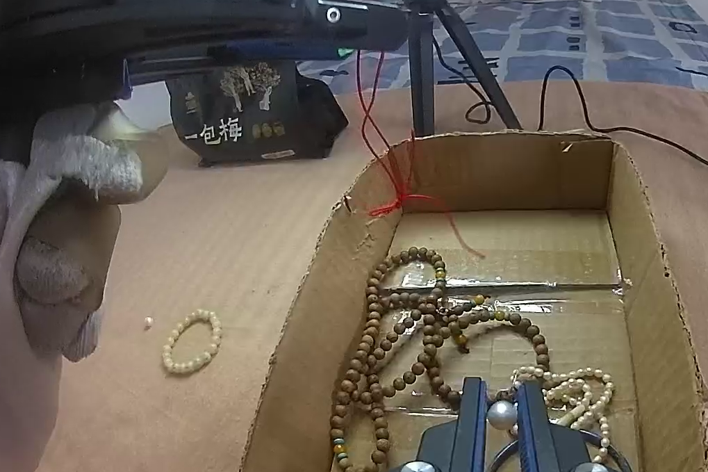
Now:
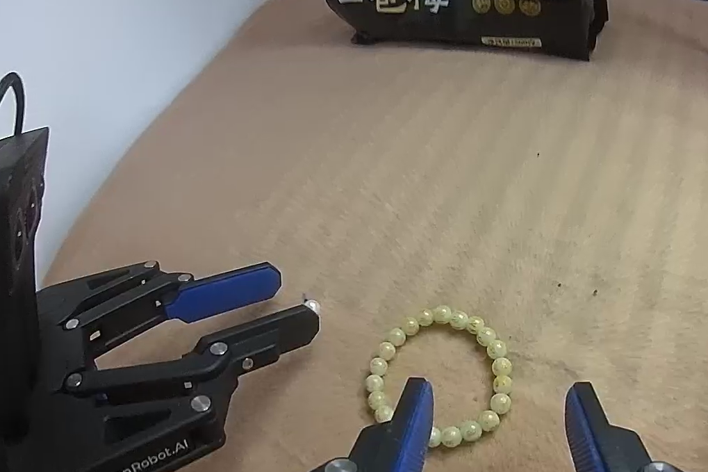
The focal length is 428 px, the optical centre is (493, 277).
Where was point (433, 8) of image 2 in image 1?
[234, 139]
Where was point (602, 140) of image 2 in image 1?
[304, 209]
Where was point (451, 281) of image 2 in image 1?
[208, 297]
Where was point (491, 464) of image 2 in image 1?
[205, 378]
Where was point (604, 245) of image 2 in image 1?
[281, 267]
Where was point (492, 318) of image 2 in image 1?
[220, 311]
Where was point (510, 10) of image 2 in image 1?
[270, 134]
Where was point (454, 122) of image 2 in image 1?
[233, 214]
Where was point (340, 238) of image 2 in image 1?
[167, 286]
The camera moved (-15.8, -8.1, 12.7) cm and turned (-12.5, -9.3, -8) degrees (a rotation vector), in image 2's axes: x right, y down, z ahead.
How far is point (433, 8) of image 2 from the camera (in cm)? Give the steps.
Match in image 1: (234, 139)
Lens distortion: too large to triangulate
Depth by eye: about 28.3 cm
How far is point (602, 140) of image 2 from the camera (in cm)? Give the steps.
Match in image 1: (304, 209)
Lens distortion: too large to triangulate
Depth by eye: about 22.8 cm
